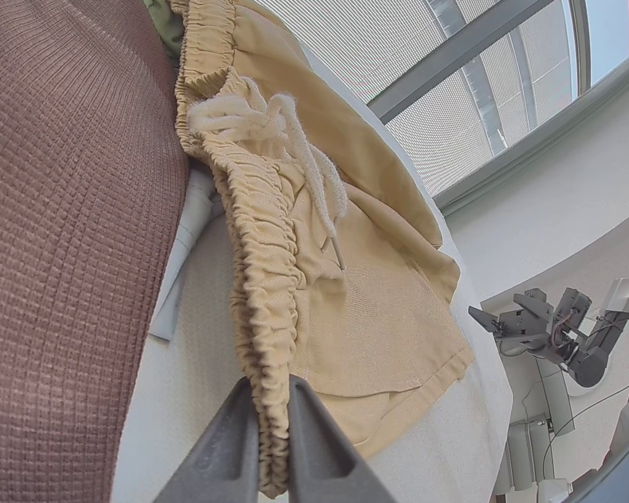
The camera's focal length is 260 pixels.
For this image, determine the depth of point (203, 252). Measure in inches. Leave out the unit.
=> 4.4
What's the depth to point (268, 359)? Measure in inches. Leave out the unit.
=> 2.7
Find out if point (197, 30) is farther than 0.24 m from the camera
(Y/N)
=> N
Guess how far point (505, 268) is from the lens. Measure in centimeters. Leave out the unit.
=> 175.9
